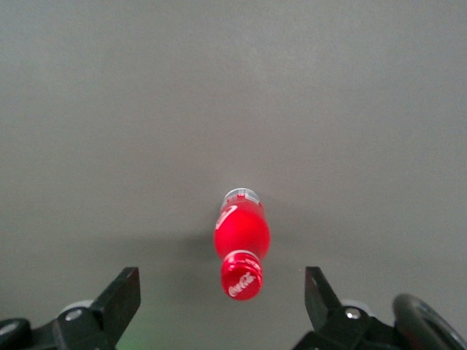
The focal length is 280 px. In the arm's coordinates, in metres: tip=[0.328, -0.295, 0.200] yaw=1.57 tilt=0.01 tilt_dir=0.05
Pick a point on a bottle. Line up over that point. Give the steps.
Bottle: pixel (242, 237)
Going straight down, the gripper lands at: (225, 228)
Gap right in the image ≈ 0.014 m
Gap up in the image ≈ -0.002 m
Image right, in the arm's axes = (cos(yaw), sin(yaw)) = (cos(1.57), sin(1.57)) = (0.001, 1.000)
Image up, in the arm's axes = (-sin(yaw), cos(yaw)) = (-1.000, 0.001)
Move = gap right × image right + gap up × image up = 0.014 × (0.001, 1.000) + (-0.002) × (-1.000, 0.001) = (0.002, 0.014) m
Target = tip + move = (0.328, -0.295) + (0.002, 0.014) = (0.330, -0.281) m
Length of the move = √(0.002² + 0.014²) = 0.014 m
Lined up to begin with (within 0.02 m)? 0.014 < 0.02, so yes
